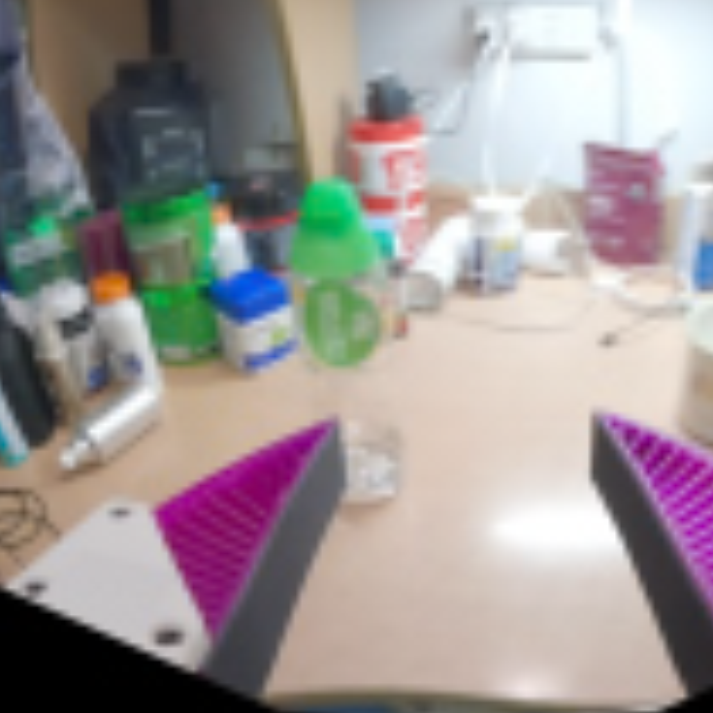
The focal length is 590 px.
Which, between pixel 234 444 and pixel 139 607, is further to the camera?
pixel 234 444

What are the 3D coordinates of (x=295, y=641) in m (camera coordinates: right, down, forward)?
(-0.045, 0.179, 0.334)

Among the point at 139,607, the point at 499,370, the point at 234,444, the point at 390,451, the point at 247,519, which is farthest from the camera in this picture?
the point at 499,370

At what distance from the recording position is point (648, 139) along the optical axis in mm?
760

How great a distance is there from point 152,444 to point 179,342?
12.4 centimetres

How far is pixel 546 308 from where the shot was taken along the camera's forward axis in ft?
2.09

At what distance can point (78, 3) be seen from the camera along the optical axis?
67.6 centimetres

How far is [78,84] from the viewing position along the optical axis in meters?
0.72

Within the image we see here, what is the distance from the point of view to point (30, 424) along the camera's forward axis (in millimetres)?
475

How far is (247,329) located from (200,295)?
0.06 metres

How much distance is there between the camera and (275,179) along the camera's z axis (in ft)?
2.28

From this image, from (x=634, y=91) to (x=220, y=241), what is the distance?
0.61 meters

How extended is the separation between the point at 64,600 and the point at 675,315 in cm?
64.5

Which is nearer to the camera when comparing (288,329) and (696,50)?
(288,329)

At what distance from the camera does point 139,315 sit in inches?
20.96

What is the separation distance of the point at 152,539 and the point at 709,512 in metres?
0.10

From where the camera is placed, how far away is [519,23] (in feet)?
2.35

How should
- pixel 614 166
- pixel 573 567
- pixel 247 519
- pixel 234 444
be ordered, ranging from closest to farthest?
pixel 247 519
pixel 573 567
pixel 234 444
pixel 614 166

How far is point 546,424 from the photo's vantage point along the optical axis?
0.48 meters

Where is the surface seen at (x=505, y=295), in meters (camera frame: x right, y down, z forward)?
(0.173, -0.069, 0.677)

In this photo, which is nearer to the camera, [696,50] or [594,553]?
[594,553]

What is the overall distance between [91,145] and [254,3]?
36.5 cm

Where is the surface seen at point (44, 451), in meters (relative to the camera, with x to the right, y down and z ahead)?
(-0.290, 0.106, 0.488)
